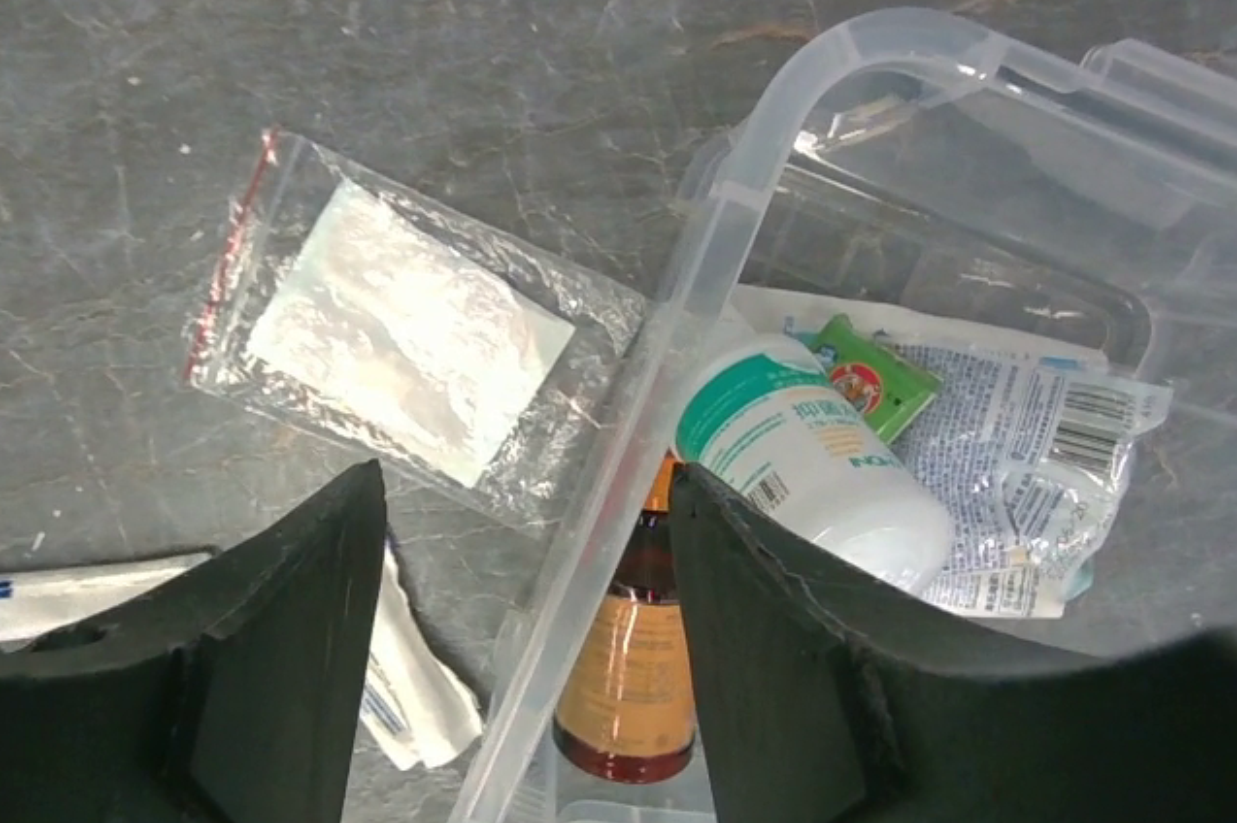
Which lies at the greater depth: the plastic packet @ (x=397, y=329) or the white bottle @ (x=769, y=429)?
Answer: plastic packet
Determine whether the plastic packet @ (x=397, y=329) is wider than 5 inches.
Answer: No.
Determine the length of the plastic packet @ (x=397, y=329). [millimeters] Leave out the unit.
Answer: 132
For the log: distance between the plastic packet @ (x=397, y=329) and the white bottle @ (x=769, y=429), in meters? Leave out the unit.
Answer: 0.129
